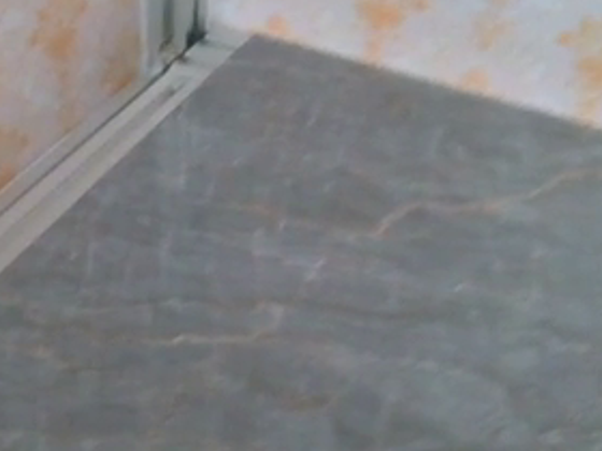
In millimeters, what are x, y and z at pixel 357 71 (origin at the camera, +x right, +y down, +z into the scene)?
(36, -100, 562)

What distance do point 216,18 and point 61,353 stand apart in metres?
0.35

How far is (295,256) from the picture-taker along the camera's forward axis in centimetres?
41.6

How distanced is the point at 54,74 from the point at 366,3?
0.21 metres

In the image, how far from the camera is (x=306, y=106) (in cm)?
52.3

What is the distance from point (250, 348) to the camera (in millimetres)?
365

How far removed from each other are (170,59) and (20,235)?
243 millimetres

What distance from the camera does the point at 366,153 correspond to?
49.1 centimetres

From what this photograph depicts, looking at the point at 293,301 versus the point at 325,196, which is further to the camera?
the point at 325,196

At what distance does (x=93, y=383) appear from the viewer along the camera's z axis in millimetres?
341

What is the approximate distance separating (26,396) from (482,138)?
307 mm

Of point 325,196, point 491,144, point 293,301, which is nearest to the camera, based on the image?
point 293,301

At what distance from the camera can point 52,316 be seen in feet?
1.21

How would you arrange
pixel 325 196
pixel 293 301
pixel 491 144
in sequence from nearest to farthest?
pixel 293 301 → pixel 325 196 → pixel 491 144

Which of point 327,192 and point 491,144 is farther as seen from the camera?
point 491,144

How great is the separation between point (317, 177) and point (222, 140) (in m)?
0.06

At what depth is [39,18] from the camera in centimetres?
49.0

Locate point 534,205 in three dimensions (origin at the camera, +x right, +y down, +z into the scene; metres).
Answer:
(0.123, -0.010, 0.466)

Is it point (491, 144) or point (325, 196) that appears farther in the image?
point (491, 144)

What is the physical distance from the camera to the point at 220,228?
427 mm

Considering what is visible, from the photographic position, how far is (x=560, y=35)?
0.54 meters

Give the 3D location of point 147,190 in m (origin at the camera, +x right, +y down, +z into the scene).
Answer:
(-0.082, -0.019, 0.445)

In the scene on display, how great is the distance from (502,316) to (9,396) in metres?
0.22
